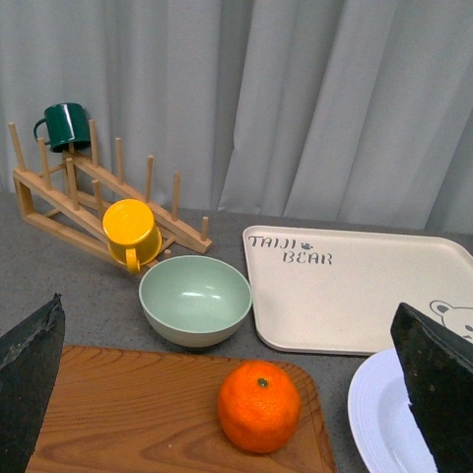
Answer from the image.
the plate @ x=387, y=434 alignment move from the gripper's centerline: 18.2 centimetres to the right and 28.1 centimetres down
axial distance tip to the plate @ x=387, y=434: 15.4 centimetres
the orange left/right from fingers: 5.0 centimetres to the right
depth to the orange: 33.3 centimetres
Cam-frame fingertip up/down to face the orange: down
